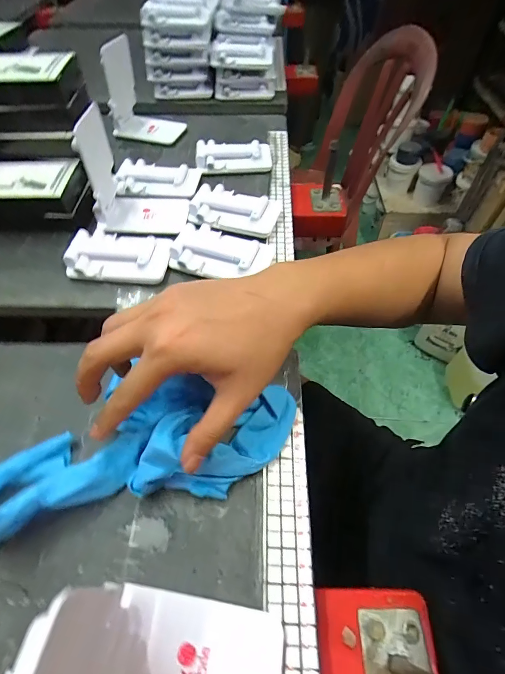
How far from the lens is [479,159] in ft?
4.170

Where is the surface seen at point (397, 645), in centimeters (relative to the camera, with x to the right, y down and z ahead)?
(9.3, 19.7, 22.3)

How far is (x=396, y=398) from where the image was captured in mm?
1181

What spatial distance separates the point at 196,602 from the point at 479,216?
4.203 ft

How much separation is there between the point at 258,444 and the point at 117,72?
0.573m

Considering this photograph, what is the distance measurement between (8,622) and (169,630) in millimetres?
104

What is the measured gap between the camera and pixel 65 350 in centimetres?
33.9

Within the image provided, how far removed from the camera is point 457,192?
1379mm

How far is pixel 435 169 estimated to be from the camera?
142.0cm

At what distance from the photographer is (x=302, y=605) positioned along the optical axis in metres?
0.220

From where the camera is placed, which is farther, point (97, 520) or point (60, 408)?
point (60, 408)

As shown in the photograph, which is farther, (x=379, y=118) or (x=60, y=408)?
(x=379, y=118)

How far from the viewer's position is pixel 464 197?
4.439ft

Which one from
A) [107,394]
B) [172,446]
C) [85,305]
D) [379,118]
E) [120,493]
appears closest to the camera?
[172,446]

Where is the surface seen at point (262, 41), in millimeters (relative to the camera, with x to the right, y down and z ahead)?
(20, -576, 681)

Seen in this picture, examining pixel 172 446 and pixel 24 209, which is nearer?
pixel 172 446

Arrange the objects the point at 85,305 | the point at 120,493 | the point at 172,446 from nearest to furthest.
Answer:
the point at 172,446, the point at 120,493, the point at 85,305

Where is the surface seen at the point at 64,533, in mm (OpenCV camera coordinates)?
(-132, 138, 245)

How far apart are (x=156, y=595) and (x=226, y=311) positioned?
0.601 feet

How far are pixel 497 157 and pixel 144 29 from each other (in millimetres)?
1081

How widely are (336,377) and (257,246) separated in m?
0.933

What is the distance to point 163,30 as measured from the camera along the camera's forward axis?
0.615 meters

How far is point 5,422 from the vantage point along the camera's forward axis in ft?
0.961
